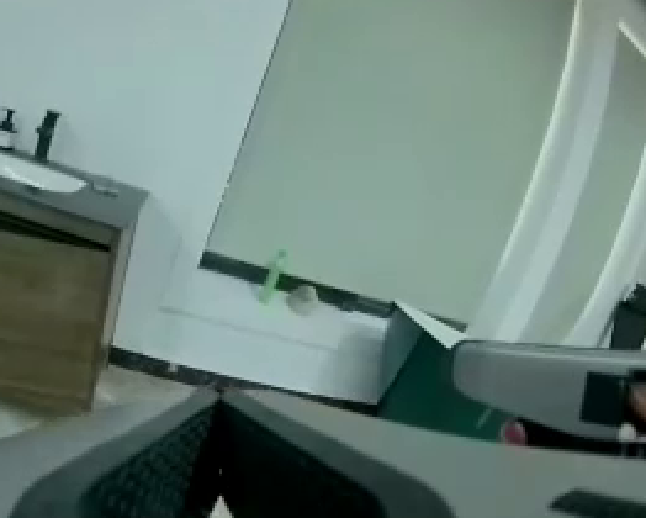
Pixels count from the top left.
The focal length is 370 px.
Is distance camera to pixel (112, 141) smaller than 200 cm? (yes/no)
Yes.

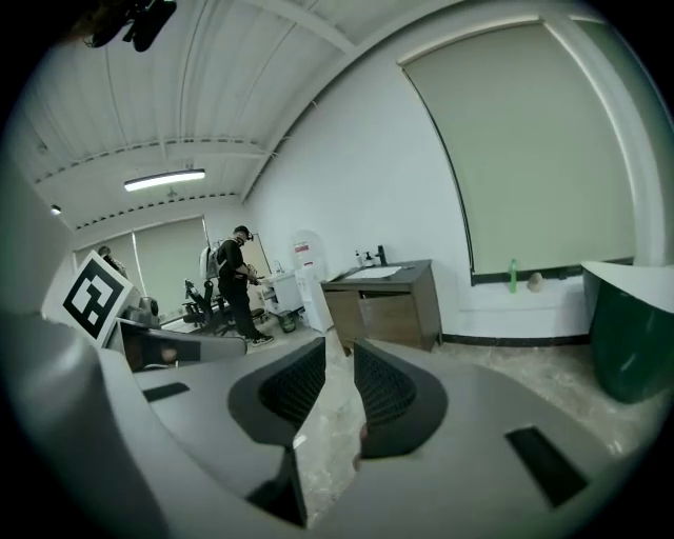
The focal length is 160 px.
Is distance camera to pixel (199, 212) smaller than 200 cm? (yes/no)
No.

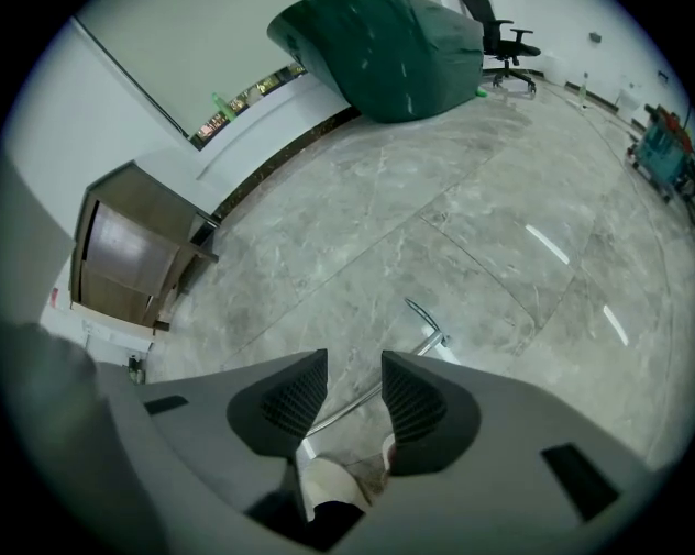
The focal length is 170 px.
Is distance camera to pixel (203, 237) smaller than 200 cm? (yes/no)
Yes.

